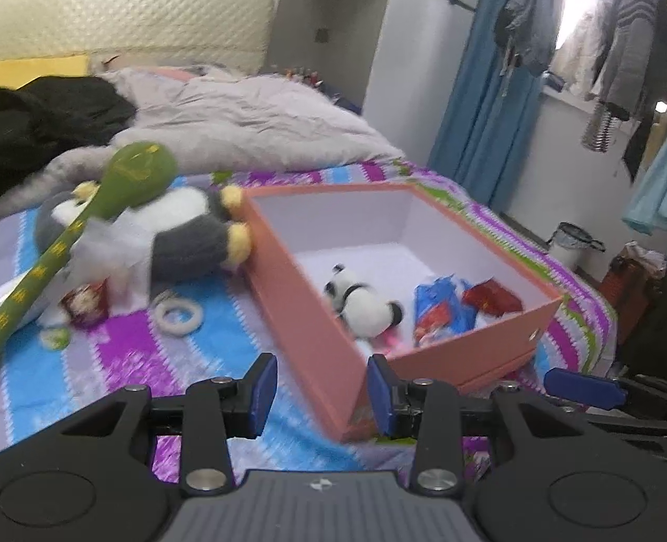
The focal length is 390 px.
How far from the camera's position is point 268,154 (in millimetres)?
813

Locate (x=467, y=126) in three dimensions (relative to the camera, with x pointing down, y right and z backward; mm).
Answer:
(-965, 899, -2397)

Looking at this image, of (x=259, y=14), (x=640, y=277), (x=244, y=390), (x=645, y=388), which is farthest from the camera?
(x=259, y=14)

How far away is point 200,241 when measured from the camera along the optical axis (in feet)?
1.511

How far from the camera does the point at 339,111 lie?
1.329 m

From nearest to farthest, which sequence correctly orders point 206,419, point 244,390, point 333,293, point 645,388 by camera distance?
point 206,419
point 244,390
point 645,388
point 333,293

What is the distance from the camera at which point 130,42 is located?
147.5cm

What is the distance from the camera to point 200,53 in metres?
1.710

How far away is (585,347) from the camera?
1.970ft

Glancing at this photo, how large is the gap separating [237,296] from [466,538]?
1.629 ft

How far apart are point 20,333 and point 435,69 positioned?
8.036ft

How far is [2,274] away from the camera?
0.413 m

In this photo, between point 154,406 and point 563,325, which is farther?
point 563,325

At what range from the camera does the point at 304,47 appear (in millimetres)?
2046

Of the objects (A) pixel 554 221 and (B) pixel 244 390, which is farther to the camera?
(A) pixel 554 221

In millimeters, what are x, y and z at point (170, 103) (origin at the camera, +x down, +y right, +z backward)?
(-503, -485, -1026)

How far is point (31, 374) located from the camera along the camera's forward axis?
1.060 feet

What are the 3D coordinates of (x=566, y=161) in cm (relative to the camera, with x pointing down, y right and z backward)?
(-66.6, 142.2, -201.5)

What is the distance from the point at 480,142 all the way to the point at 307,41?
4.033 feet

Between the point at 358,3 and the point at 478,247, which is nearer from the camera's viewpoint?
the point at 478,247

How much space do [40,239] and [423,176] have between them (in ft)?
3.064

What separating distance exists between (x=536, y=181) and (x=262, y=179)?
2061 millimetres

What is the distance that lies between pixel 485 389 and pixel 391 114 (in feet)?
6.718
